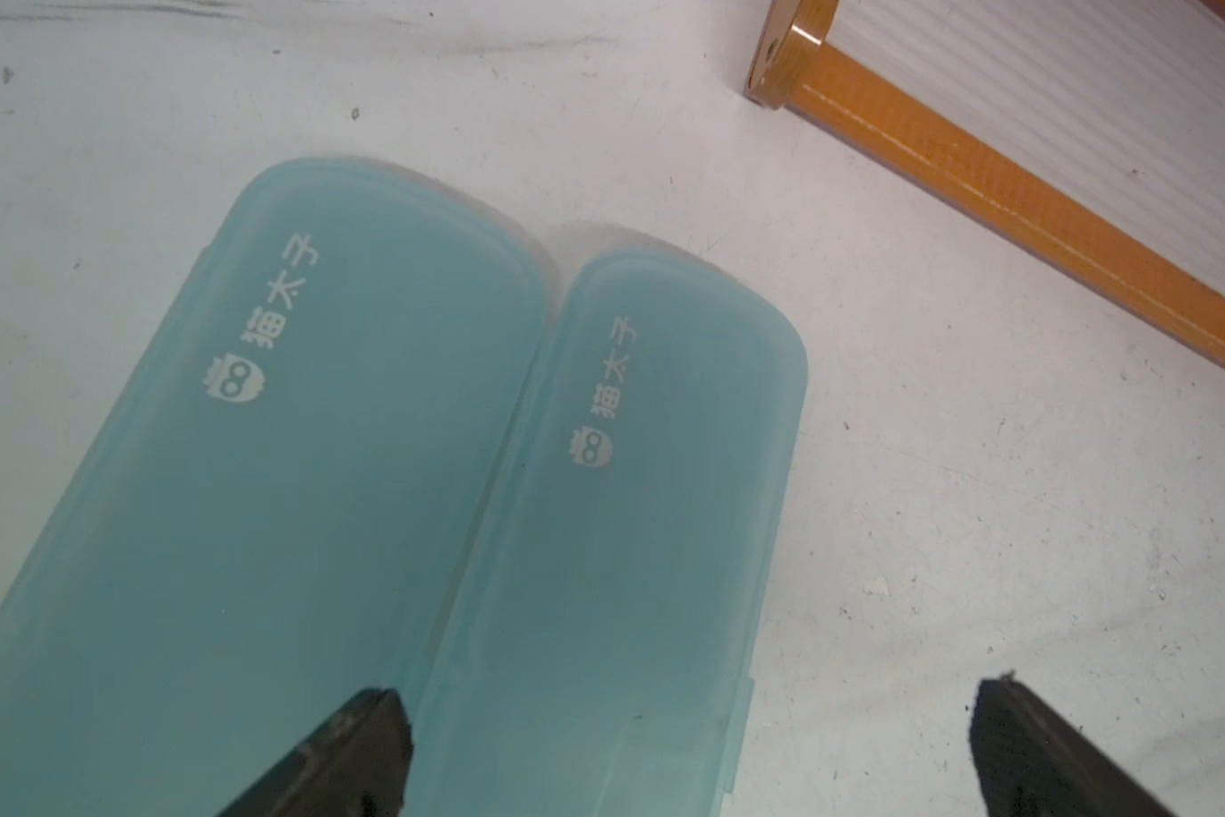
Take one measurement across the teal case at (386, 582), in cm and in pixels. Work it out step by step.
Physical span ≈ 14.8 cm
Opposite edges: (49, 522), (750, 647)
Span in pixels = √((750 - 49)² + (647 - 522)²) = 712 px
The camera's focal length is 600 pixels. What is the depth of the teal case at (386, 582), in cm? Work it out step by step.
Distance = focal length × physical span / span in pixels = 600 × 14.8 / 712 = 12.5 cm
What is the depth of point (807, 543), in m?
0.18
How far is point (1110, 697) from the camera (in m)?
0.21
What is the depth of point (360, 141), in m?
0.16
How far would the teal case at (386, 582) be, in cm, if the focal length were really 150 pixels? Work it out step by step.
Distance = focal length × physical span / span in pixels = 150 × 14.8 / 712 = 3.1 cm
